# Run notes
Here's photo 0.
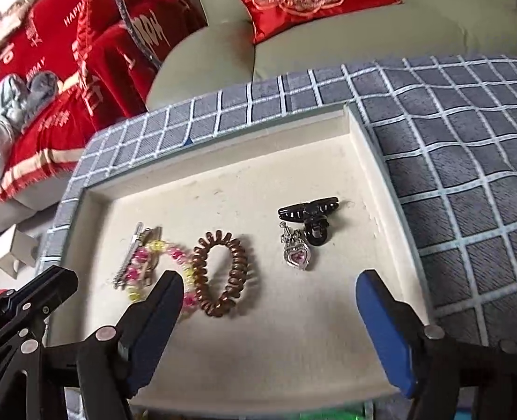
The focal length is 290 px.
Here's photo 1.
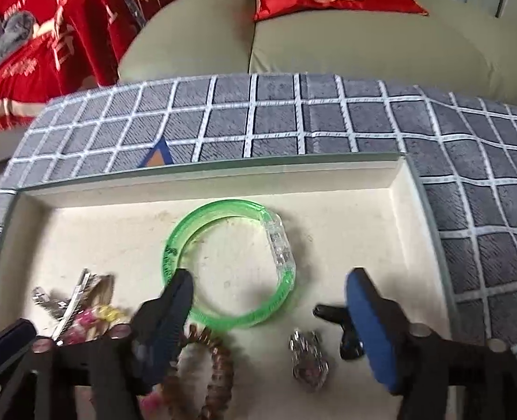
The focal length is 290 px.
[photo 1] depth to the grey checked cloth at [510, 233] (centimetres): 14.9
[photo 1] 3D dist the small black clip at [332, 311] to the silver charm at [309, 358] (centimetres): 2.7
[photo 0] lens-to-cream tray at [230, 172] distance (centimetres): 26.0
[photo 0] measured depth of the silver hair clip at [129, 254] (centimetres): 23.4
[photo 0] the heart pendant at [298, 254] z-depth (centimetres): 19.2
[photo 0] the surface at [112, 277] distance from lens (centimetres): 23.9
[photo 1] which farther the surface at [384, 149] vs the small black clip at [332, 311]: surface at [384, 149]
